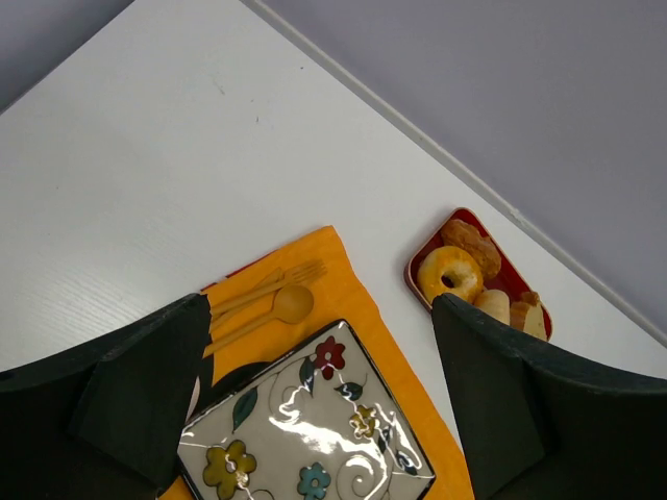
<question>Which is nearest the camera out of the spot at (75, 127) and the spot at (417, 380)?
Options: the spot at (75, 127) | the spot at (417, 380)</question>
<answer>the spot at (75, 127)</answer>
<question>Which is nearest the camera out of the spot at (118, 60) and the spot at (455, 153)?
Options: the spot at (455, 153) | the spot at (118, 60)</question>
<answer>the spot at (118, 60)</answer>
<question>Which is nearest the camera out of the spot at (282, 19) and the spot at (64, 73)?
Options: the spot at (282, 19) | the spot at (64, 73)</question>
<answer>the spot at (64, 73)</answer>
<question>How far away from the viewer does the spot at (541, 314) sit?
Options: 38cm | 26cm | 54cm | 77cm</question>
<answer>54cm</answer>
